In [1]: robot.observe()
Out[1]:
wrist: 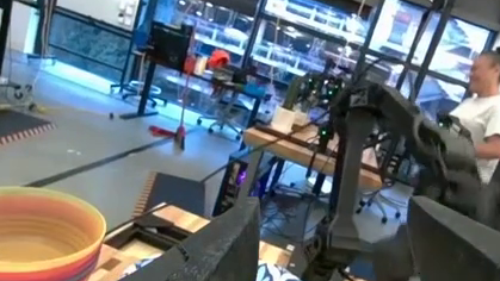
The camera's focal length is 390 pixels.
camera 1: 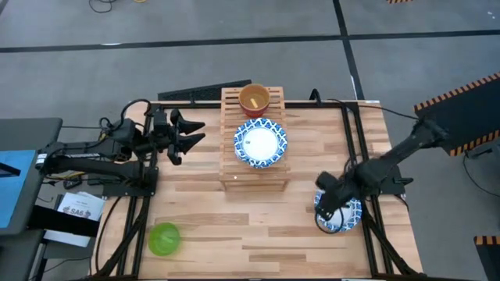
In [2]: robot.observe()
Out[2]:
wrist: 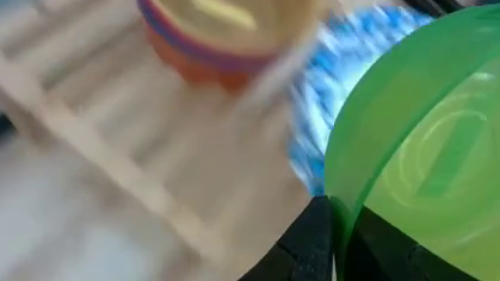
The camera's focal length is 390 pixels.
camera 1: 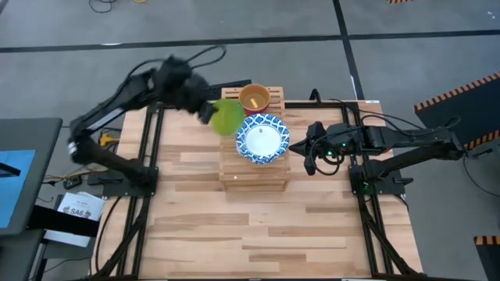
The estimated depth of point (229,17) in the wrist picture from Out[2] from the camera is 295 mm.
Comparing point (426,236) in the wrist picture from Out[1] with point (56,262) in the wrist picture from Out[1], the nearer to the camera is point (426,236) in the wrist picture from Out[1].
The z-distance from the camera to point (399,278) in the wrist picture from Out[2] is 59 mm.
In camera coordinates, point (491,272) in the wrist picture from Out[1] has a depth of 63 mm.
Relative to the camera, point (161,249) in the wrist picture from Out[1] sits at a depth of 789 mm.
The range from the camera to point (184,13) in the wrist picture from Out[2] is 287 mm.
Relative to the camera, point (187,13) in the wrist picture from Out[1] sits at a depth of 5252 mm.
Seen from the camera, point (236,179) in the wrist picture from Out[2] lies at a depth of 299 mm.
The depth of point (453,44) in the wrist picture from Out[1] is 4879 mm.
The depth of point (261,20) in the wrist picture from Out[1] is 5135 mm.
